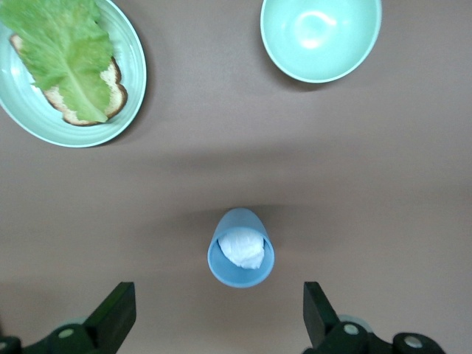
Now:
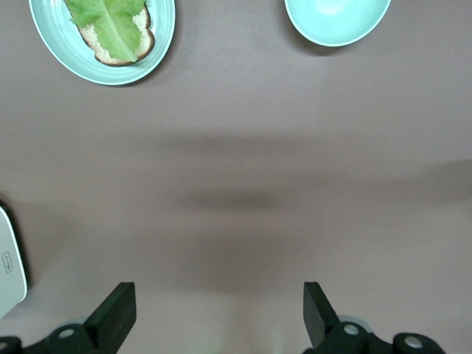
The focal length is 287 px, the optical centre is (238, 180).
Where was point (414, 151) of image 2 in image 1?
[425, 180]
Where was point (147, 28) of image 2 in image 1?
[118, 83]
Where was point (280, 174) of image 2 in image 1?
[281, 221]
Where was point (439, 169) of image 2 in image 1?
[455, 196]
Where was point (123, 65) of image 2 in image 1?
[95, 124]
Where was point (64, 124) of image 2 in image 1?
[37, 192]
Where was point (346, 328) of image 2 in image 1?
on the gripper
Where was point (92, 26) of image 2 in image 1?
[57, 87]
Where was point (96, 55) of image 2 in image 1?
[64, 117]
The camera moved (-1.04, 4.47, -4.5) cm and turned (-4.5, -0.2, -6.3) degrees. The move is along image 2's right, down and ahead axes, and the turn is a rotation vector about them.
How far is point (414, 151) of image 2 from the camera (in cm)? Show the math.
Match in image 1: (425, 180)
Lens distortion: small
Without the rotation = (425, 180) rotated by (4.5, 0.2, 6.3) degrees = (427, 178)
Disparity in y = 178 − 151 = 27 px
Pixels from centre = 178 − 180 = -2 px
Depth = (focal length × move down − pixels from centre × move ahead) ÷ disparity = (287 × 4.47 − (-2) × (-4.5)) ÷ 27 = (1282.89 − 9) ÷ 27 = 1273.89 ÷ 27 = 47.2 cm
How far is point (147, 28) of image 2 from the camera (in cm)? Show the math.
Match in image 1: (118, 83)
Lens distortion: small
Without the rotation = (118, 83) rotated by (4.5, 0.2, 6.3) degrees = (128, 44)
Disparity in x = 128 − 147 = -19 px
Pixels from centre = 128 − 238 = -110 px
Depth = (focal length × move right − pixels from centre × move ahead) ÷ disparity = (287 × (-1.04) − (-110) × (-4.5)) ÷ (-19) = (-298.48 − 495) ÷ (-19) = -793.48 ÷ (-19) = 41.8 cm
